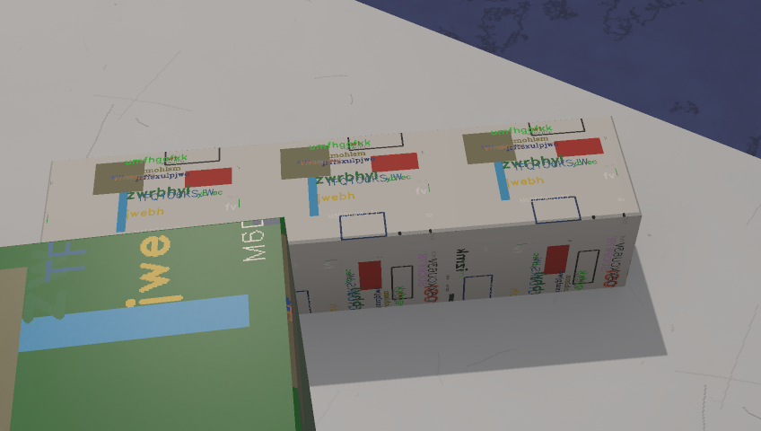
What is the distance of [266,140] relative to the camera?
440 millimetres

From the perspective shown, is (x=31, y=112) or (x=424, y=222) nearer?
(x=424, y=222)

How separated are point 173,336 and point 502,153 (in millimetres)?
210

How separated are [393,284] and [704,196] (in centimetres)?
12.6

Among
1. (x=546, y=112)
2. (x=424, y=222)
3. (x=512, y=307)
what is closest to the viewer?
(x=424, y=222)

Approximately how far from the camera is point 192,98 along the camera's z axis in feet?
1.50

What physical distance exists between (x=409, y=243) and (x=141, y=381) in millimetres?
187

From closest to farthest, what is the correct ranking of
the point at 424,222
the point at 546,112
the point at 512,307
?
the point at 424,222
the point at 512,307
the point at 546,112

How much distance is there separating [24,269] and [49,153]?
0.25 metres

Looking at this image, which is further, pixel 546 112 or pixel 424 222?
pixel 546 112

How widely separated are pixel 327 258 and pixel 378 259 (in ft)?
0.06

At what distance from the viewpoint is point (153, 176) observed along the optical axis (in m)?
0.37

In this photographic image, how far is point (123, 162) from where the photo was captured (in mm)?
378

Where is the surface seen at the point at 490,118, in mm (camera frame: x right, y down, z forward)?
(44, -39, 444)

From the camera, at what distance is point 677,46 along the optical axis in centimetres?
183.6

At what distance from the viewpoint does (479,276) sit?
377mm

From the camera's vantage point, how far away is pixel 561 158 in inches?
14.74

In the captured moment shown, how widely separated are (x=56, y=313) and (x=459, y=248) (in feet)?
0.63

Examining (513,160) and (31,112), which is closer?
(513,160)

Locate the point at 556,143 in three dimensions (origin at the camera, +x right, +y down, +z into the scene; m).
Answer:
(0.060, -0.025, 0.379)

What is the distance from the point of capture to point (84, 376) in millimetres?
181

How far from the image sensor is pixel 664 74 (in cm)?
179.4

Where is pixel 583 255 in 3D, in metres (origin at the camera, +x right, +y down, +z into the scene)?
(0.068, 0.013, 0.373)
